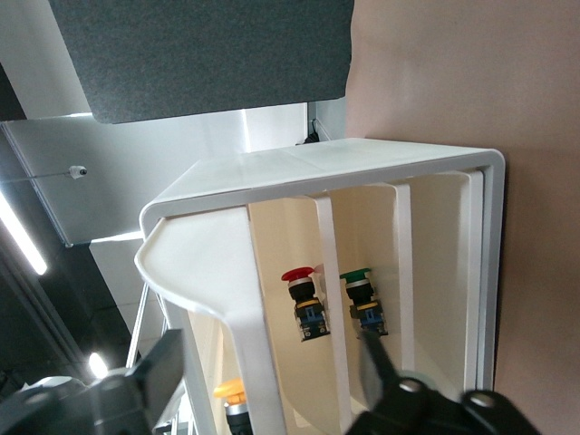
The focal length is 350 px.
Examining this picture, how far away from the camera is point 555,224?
0.252 meters

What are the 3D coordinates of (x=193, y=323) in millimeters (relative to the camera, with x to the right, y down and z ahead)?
(-86, 88, 305)

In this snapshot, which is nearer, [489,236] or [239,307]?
[239,307]

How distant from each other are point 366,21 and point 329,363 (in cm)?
49.4

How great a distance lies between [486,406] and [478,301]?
25.7 centimetres

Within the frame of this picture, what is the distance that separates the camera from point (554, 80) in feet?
0.782

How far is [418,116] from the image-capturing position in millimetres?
425

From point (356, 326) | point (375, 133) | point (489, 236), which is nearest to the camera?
point (489, 236)

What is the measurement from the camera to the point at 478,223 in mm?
304

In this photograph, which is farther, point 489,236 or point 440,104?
point 440,104

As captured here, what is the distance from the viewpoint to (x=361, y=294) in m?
0.397

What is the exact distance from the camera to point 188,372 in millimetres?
294

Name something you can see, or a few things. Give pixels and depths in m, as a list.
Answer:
- orange cap (230, 391): 0.218 m
- red-capped button (300, 274): 0.395 m

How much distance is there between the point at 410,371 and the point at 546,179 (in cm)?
20.9

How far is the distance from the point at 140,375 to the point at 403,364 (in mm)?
284

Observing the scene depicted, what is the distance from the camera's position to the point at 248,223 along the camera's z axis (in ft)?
0.744

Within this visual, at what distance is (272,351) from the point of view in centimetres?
12.6

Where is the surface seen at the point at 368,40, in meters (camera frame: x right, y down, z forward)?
(0.117, -0.280, 0.539)
